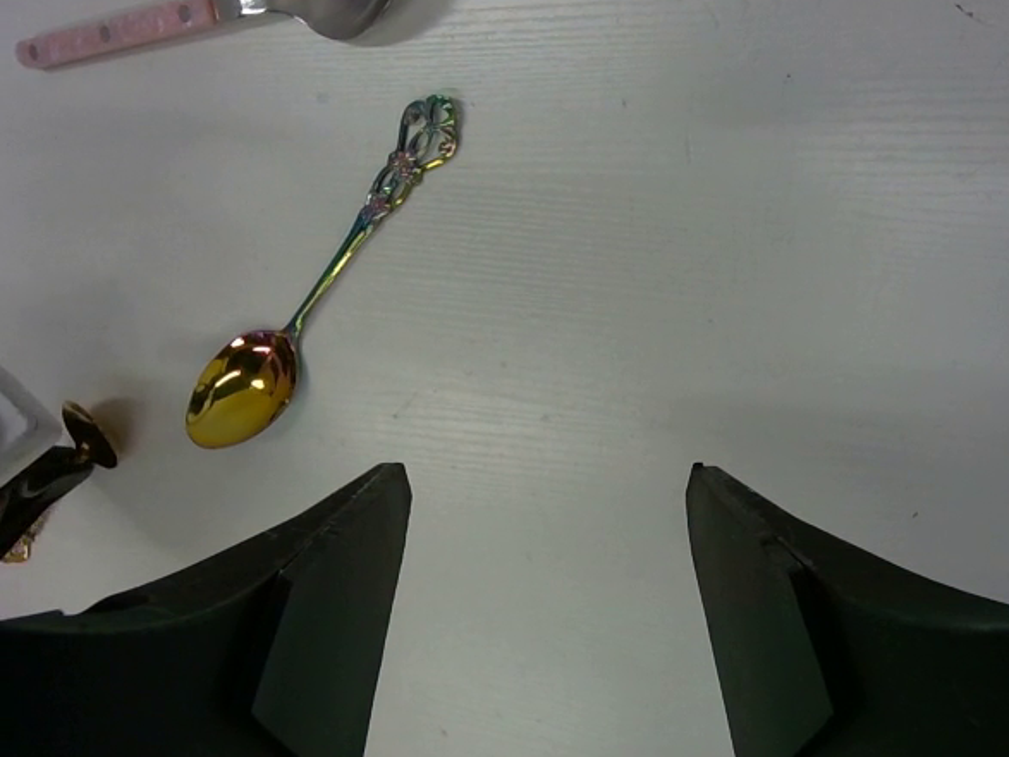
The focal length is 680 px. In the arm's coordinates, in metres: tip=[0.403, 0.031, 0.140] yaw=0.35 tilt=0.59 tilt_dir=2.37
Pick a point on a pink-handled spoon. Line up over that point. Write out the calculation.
Pink-handled spoon: at (337, 7)
Going straight down, the gripper lands at: (645, 330)
Gap right in the image ≈ -0.110 m
Gap up in the image ≈ 0.120 m
Image right, in the arm's axes = (cos(yaw), sin(yaw)) = (cos(0.35), sin(0.35)) = (0.939, 0.343)
Image up, in the arm's axes = (-sin(yaw), cos(yaw)) = (-0.343, 0.939)
Move = gap right × image right + gap up × image up = -0.110 × (0.939, 0.343) + 0.120 × (-0.343, 0.939) = (-0.144, 0.075) m
New position = tip + move = (0.403, 0.031) + (-0.144, 0.075) = (0.259, 0.106) m
Distance to move = √((-0.144)² + 0.075²) = 0.162 m
Lined up before the move (within 0.02 m)? 0.162 ≥ 0.02, so no
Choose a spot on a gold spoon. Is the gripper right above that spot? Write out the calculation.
Gold spoon: at (246, 387)
Going straight down, the gripper lands at: (645, 330)
Gap right in the image ≈ -0.181 m
Gap up in the image ≈ -0.032 m
Image right, in the arm's axes = (cos(yaw), sin(yaw)) = (cos(0.35), sin(0.35)) = (0.939, 0.343)
Image up, in the arm's axes = (-sin(yaw), cos(yaw)) = (-0.343, 0.939)
Move = gap right × image right + gap up × image up = -0.181 × (0.939, 0.343) + (-0.032) × (-0.343, 0.939) = (-0.159, -0.092) m
New position = tip + move = (0.403, 0.031) + (-0.159, -0.092) = (0.244, -0.061) m
Distance to move = √((-0.159)² + (-0.092)²) = 0.184 m
Lined up (within 0.02 m)? 0.184 ≥ 0.02, so no
